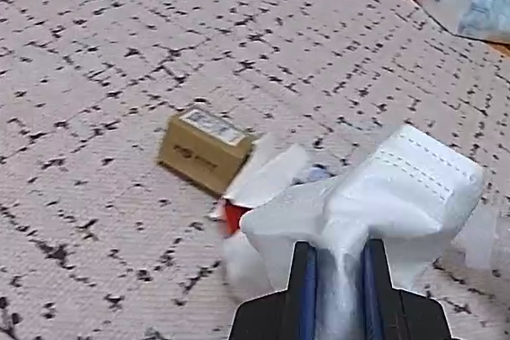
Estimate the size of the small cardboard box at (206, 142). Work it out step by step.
Real size ~ 3.9 cm
Opposite edges: (187, 180), (221, 116)
Size in pixels = sqrt((221 - 187)**2 + (180 - 116)**2) = 72 px
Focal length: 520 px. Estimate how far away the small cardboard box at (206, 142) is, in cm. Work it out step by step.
Distance from the camera = focal length * real size / size in pixels = 520 * 3.9 / 72 = 28.2 cm
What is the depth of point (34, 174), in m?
0.237
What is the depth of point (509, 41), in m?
0.656
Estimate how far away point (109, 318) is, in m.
0.197
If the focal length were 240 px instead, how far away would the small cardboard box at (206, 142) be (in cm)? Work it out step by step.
Distance from the camera = focal length * real size / size in pixels = 240 * 3.9 / 72 = 13.0 cm
